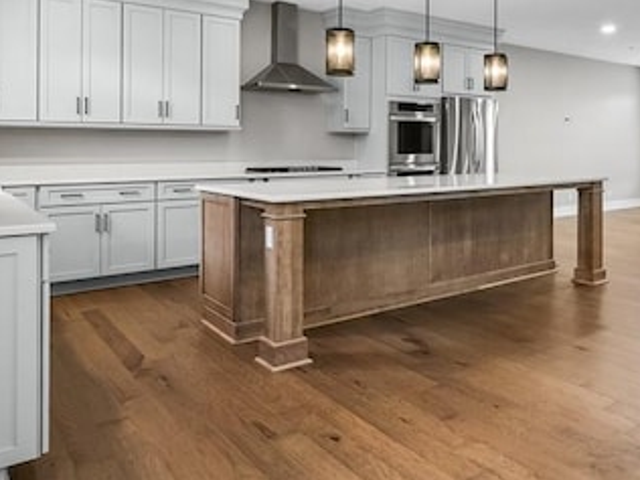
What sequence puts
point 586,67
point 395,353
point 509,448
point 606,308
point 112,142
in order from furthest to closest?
1. point 586,67
2. point 112,142
3. point 606,308
4. point 395,353
5. point 509,448

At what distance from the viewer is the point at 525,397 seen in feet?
8.87

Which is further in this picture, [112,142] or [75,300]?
[112,142]

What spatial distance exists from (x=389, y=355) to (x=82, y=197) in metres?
2.86

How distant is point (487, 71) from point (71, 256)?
3.51 meters

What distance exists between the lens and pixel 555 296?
4381mm

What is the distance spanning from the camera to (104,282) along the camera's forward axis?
17.4ft

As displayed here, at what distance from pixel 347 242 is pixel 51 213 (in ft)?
7.89

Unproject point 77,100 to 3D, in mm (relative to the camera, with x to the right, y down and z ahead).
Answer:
(-1907, -1156, 5255)

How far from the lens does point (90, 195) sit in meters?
5.03

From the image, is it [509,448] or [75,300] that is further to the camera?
[75,300]

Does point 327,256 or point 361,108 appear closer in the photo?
point 327,256

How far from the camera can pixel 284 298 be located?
328 cm

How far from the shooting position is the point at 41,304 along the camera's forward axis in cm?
218

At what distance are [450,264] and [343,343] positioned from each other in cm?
117

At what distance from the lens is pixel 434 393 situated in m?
2.83

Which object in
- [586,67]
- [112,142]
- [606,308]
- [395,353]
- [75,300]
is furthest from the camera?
[586,67]

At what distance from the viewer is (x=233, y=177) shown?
555 cm

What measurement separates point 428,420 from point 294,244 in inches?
46.1

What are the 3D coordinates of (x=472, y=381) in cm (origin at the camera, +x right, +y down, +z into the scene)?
(75, 68, 293)

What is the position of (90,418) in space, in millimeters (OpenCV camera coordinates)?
(-911, 716, 2826)

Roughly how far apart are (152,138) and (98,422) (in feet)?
12.1

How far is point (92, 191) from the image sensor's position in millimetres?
5037
